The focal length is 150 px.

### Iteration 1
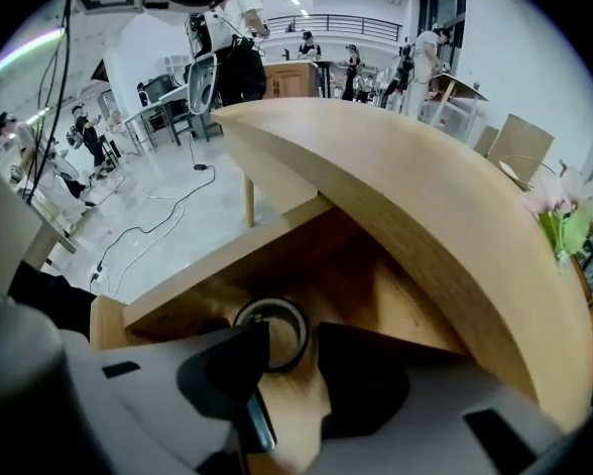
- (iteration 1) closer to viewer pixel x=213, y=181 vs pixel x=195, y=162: Pixel x=213, y=181.

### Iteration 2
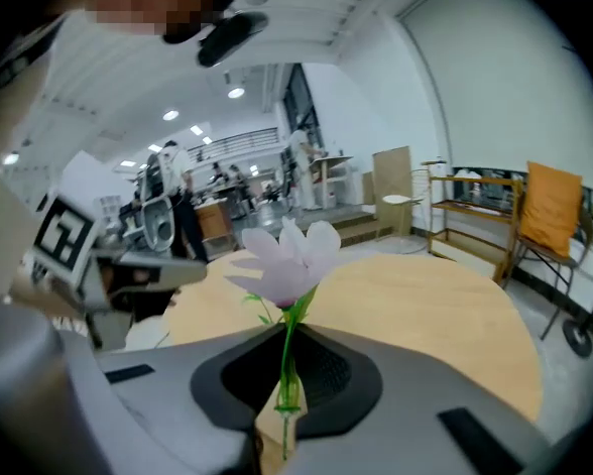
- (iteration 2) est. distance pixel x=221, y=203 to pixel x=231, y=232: 37.6cm.
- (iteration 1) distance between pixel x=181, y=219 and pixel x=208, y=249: 30.9cm.
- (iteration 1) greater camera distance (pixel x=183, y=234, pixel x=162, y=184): Pixel x=162, y=184.
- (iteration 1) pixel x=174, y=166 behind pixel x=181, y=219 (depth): 50.3cm.
